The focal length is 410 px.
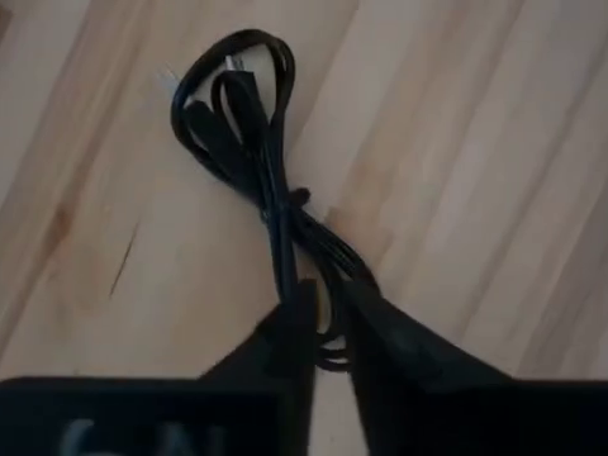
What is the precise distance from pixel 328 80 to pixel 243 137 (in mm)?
39

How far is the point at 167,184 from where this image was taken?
0.150 metres

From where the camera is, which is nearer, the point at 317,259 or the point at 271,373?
the point at 271,373

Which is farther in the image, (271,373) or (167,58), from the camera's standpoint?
(167,58)

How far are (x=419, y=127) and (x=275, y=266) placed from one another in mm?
75

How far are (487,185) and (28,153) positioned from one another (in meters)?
0.171

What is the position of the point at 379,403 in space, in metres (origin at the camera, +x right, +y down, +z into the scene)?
(0.014, 0.033, 0.076)

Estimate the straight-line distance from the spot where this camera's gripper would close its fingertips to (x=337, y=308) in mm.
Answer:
38

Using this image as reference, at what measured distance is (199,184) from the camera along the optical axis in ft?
0.494

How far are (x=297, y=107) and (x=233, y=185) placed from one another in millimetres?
38

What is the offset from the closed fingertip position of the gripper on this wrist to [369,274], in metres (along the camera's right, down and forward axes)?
(0.015, -0.004, 0.039)

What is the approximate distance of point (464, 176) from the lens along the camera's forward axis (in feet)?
0.509

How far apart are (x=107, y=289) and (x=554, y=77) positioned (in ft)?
0.609

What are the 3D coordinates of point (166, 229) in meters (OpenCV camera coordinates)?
(-0.051, 0.001, 0.150)

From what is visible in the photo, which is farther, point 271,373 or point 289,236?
point 289,236

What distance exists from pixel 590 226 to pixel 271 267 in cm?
12.3

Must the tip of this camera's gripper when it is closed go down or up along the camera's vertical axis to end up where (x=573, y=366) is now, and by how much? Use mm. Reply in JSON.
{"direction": "down", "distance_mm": 33}

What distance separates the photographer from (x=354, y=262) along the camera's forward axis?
0.147 metres

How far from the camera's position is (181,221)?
0.151 metres

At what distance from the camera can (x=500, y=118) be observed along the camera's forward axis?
0.510ft

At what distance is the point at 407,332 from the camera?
75mm

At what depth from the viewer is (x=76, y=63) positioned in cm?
14.9

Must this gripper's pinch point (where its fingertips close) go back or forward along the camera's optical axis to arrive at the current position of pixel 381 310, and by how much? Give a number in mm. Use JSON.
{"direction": "back", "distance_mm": 25}

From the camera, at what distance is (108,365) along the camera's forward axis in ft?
0.491

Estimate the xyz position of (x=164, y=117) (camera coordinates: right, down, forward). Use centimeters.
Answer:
(-5.1, -4.1, 15.0)
